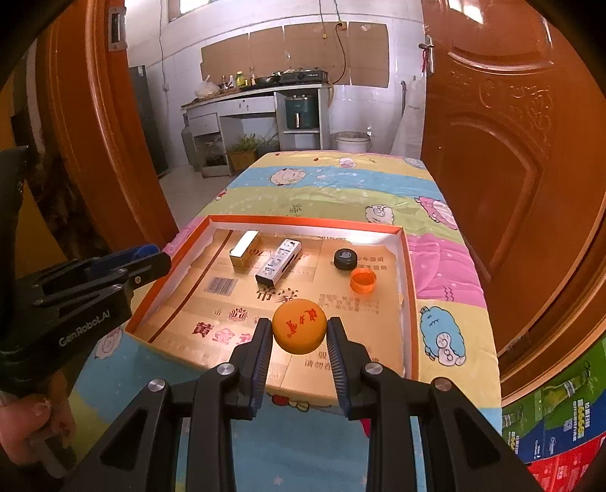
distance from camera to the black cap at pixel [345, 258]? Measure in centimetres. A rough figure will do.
28cm
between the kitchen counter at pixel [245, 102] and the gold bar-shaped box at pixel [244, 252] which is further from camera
the kitchen counter
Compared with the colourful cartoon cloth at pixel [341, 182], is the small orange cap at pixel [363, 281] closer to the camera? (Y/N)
Y
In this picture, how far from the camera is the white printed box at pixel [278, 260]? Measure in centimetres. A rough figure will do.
29cm
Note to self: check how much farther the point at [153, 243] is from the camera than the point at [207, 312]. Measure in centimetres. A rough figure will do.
10cm
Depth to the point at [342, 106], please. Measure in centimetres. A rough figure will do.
169cm
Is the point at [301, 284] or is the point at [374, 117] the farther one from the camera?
the point at [374, 117]
